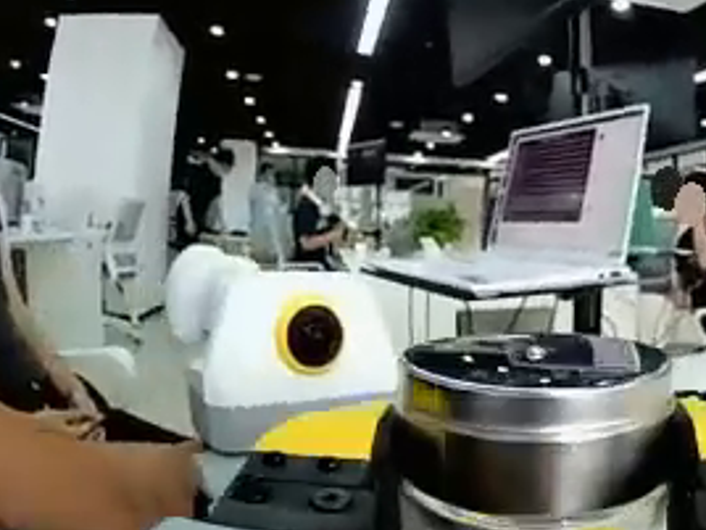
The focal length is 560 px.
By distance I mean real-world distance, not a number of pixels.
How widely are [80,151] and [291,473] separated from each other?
4.88 m

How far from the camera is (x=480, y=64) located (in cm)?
97.1

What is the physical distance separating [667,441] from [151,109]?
199.29 inches

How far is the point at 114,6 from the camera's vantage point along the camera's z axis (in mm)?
4721

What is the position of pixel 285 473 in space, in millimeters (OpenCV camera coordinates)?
(-13, 34, 88)

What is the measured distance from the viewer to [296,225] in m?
3.68

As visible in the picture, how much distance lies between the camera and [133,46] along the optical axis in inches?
169.87

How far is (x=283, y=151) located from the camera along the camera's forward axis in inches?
256.41

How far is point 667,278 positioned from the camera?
2242mm

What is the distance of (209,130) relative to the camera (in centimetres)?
642.2

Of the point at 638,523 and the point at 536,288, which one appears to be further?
the point at 536,288

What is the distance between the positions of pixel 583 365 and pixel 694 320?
2355 mm

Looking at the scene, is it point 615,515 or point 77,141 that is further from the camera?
point 77,141

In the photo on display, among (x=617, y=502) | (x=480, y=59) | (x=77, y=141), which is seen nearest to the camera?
(x=617, y=502)

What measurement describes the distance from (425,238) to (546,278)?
8.205 feet

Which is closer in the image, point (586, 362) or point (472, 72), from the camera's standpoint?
point (586, 362)

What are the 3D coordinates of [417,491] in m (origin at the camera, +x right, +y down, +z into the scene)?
(0.009, 0.043, 0.099)

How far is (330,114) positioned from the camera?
602.0 centimetres

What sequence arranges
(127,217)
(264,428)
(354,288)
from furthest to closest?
(127,217) > (354,288) > (264,428)

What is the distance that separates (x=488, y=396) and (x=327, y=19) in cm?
524.2

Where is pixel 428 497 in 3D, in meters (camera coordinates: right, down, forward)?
(0.011, 0.043, 0.097)

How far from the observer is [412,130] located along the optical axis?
19.076 ft

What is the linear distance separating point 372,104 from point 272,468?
6022 mm
